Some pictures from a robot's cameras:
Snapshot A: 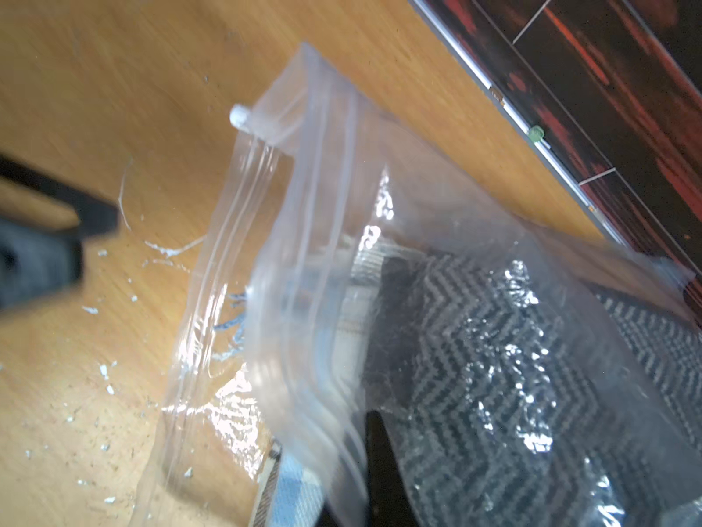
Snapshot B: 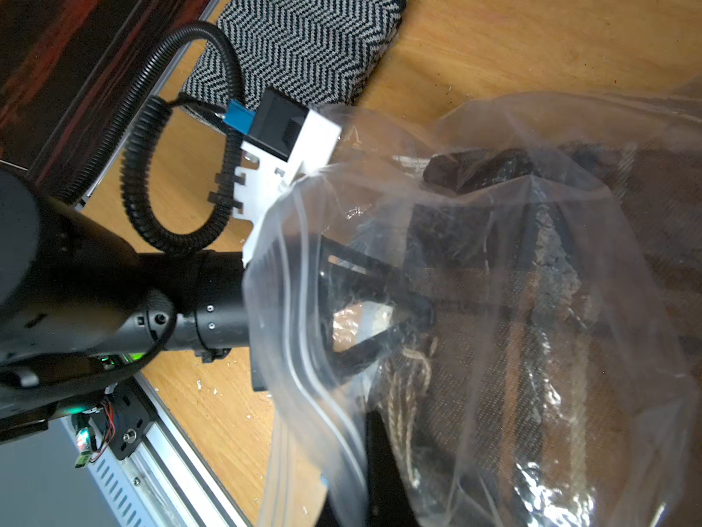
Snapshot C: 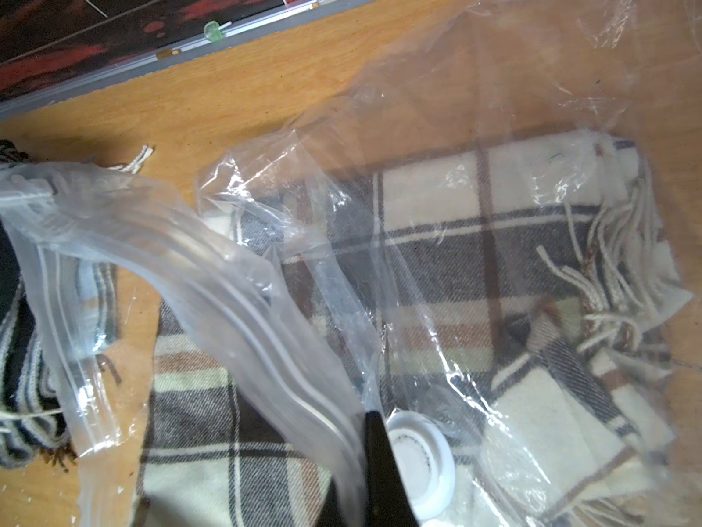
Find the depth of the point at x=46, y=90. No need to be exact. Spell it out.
Four hundred sixty-two millimetres
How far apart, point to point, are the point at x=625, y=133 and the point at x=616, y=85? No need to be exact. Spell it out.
Thirty-nine millimetres
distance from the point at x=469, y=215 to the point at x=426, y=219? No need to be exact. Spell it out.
Thirty-two millimetres
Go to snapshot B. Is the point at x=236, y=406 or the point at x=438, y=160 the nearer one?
The point at x=438, y=160
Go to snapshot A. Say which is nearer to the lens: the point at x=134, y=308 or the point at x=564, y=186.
The point at x=134, y=308
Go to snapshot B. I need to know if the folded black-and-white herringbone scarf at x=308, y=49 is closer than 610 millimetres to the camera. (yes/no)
Yes
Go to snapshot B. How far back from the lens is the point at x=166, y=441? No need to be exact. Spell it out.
Three hundred sixty-nine millimetres
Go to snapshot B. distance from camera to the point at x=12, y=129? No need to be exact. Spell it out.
Four hundred twenty-two millimetres
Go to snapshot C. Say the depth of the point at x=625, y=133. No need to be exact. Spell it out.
Two hundred eighteen millimetres
